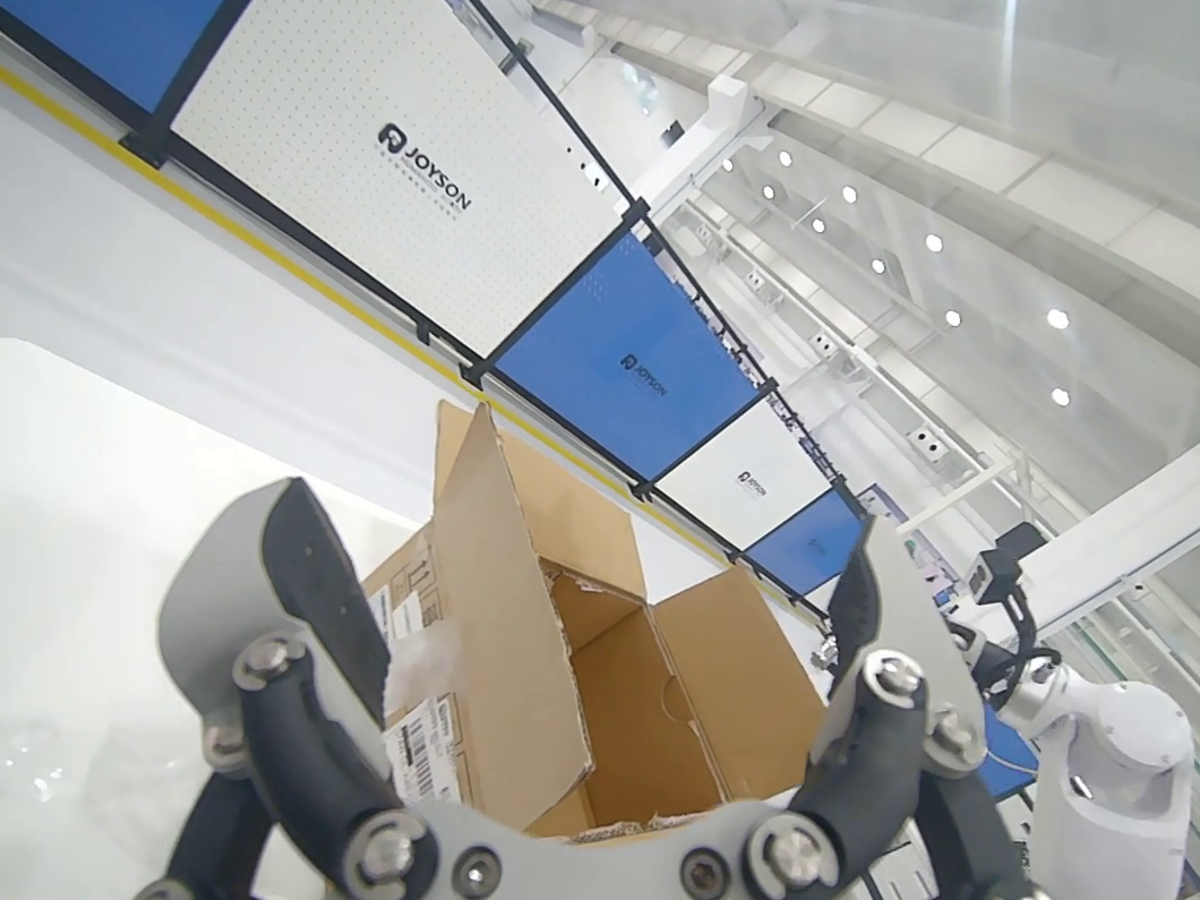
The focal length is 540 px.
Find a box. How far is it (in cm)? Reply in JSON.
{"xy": [556, 699], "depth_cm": 24.1}
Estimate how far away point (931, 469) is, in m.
7.248
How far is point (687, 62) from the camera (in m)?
7.532
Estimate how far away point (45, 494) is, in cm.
35.9
